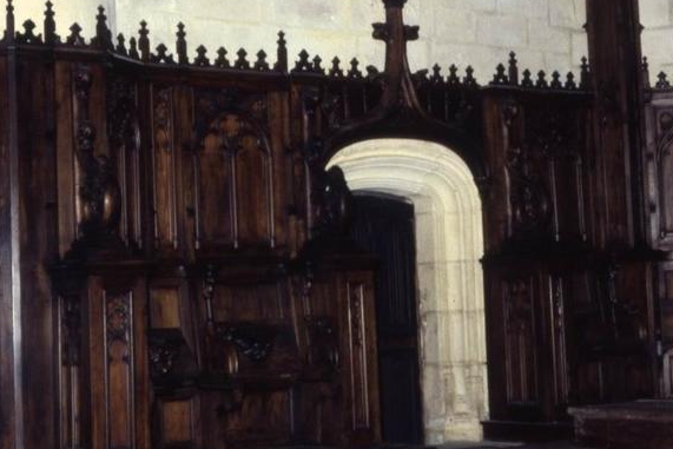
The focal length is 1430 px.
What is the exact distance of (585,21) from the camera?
11849 millimetres

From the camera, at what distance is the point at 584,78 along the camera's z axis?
11334mm

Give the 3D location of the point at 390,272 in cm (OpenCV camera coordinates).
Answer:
(41, 37, 1091)

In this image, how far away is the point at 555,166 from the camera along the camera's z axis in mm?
11013

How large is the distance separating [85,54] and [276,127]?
4.93 ft

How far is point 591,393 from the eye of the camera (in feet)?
34.3

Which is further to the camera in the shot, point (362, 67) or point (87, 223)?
point (362, 67)

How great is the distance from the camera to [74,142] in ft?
28.2

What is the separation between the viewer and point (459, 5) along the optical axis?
36.2 ft

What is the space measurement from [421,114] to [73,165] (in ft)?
9.04

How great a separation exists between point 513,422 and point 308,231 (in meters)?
2.20

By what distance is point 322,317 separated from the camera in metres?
9.13

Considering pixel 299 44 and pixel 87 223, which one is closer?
pixel 87 223

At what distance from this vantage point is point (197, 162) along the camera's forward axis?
9.25 metres

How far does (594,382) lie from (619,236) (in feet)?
4.26

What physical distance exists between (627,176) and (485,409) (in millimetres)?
2164

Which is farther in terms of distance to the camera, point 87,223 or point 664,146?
point 664,146

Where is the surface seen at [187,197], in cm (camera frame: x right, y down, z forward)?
(-95, -17, 920)

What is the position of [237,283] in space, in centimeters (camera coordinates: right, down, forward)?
(-65, 38, 935)

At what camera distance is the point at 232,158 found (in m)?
9.38

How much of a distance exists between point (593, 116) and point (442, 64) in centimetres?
132
